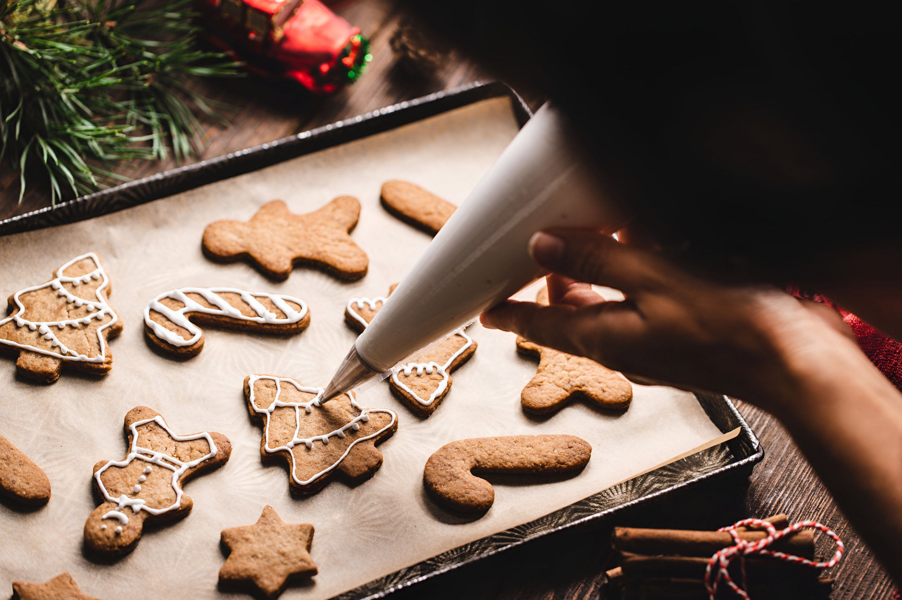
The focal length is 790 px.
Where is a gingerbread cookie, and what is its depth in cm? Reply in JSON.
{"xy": [497, 460], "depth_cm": 40.7}
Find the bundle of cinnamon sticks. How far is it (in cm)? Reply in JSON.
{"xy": [692, 558], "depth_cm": 37.6}
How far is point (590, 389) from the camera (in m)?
0.432
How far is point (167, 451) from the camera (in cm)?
39.4
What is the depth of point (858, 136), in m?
0.203
